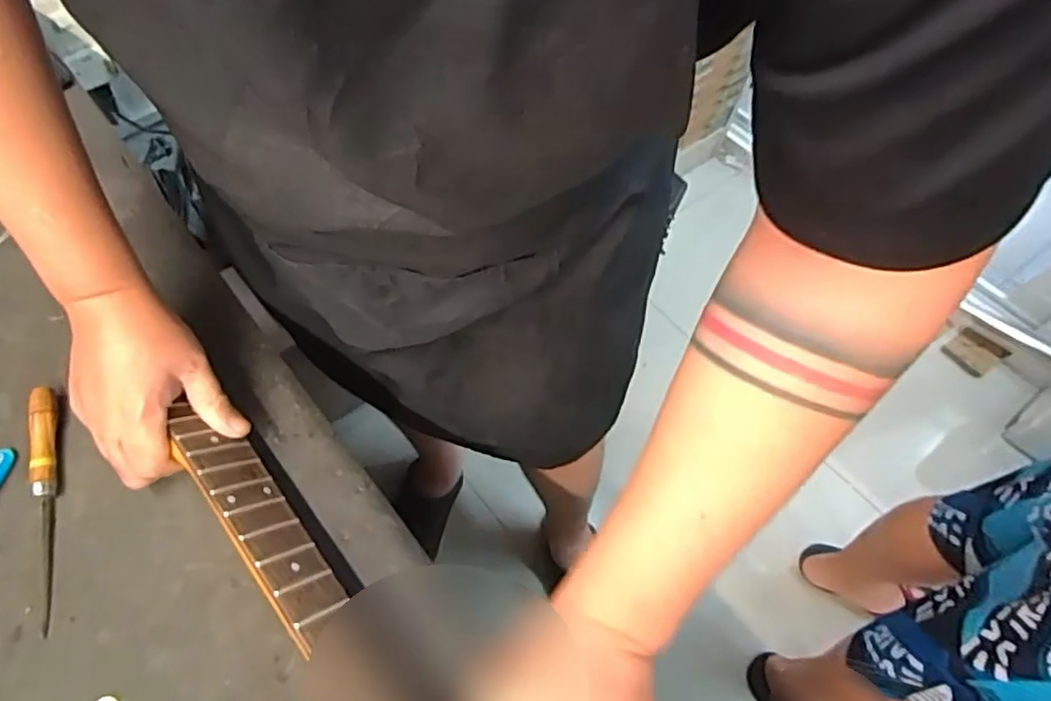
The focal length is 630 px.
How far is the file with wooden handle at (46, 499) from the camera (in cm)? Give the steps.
Edges: (43, 386), (42, 636)
Actual size ~ 18.9 cm
Size in the image = sqrt((43 - 42)**2 + (636 - 386)**2) = 250 px
Depth = focal length * actual size / size in the image = 630 * 18.9 / 250 = 47.6 cm
